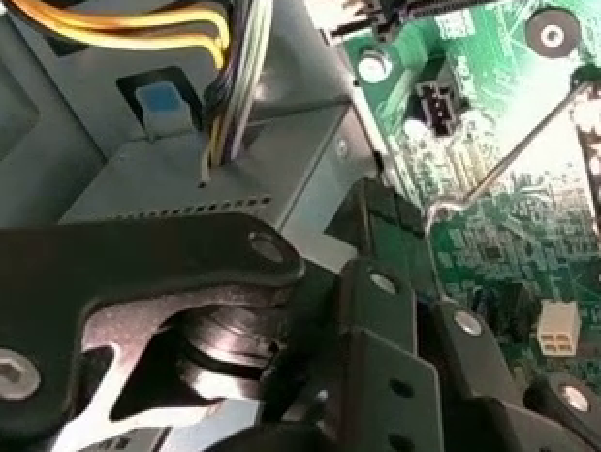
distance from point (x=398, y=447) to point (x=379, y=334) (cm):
2.7
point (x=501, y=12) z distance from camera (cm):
17.2
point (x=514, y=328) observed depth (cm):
22.9
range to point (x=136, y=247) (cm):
10.1
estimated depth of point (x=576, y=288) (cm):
21.7
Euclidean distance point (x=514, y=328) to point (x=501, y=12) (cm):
9.9
